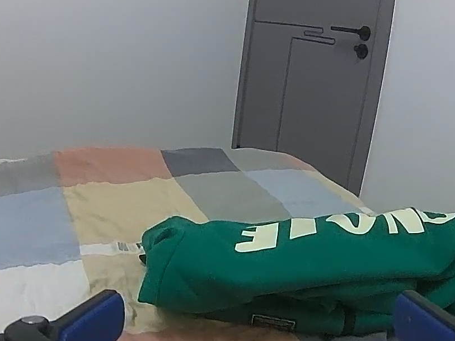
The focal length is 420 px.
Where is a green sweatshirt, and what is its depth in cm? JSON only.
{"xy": [327, 276], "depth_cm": 49.4}
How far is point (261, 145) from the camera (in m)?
2.11
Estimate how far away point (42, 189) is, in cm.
83.2
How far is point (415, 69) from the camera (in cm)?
125.8
